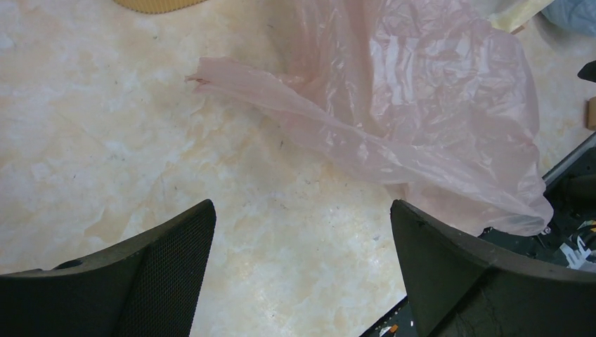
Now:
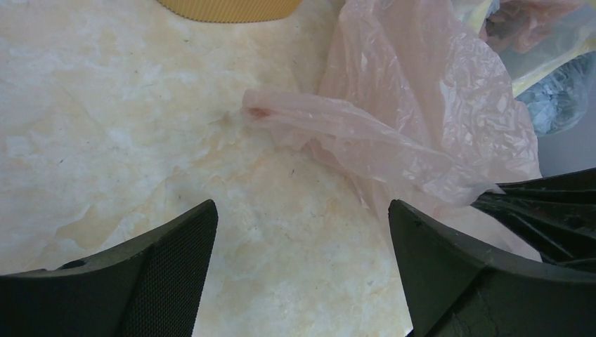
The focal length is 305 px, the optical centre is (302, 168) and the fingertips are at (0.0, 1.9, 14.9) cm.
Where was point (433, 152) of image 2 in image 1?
[361, 132]
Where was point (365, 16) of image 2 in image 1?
out of view
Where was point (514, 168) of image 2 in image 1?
[497, 114]
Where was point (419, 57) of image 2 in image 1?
[365, 9]
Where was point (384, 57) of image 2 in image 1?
[326, 10]
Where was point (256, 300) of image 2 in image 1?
[259, 266]
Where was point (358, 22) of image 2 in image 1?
out of view
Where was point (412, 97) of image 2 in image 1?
[348, 58]
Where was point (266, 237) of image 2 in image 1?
[262, 210]
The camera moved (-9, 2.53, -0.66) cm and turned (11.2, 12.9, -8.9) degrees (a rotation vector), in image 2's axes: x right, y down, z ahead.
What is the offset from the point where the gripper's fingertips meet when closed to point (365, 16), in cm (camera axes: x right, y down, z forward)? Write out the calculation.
In image 1: out of view, so can't triangulate
Depth by eye ≈ 28.0 cm
Right of the camera = (x − centre x) × depth / focal length = (365 − 302) × 28.0 / 305 = 5.8 cm
Down from the camera = (y − centre y) × depth / focal length = (16 − 168) × 28.0 / 305 = -14.0 cm
Offset = (right, down, depth) − fingertips = (5.8, -14.0, 28.0) − (0.0, 1.9, 14.9) = (5.8, -15.9, 13.1) cm
If I closed now, would that point be between the fingertips? no
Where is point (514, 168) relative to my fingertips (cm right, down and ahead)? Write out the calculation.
In image 1: (497, 114)
Lens distortion: small
Without the rotation = (497, 114) rotated by (-11.2, -12.9, 8.9) degrees = (411, 199)
Parallax in x = 411 − 514 = -103 px
Pixels from centre = 411 − 302 = 109 px
Depth = (focal length × move right − pixels from centre × move ahead) / parallax = (305 × (-9) − 109 × (-0.66)) / (-103) = (-2745 − (-71.94)) / (-103) = -2673.06 / (-103) = 26.0 cm
Right of the camera ≈ 18.3 cm
Down from the camera ≈ 0.0 cm
Offset = (right, down, depth) − fingertips = (18.3, 0.0, 26.0) − (0.0, 1.9, 14.9) = (18.3, -1.9, 11.1) cm
If I closed now, would that point be between the fingertips? no
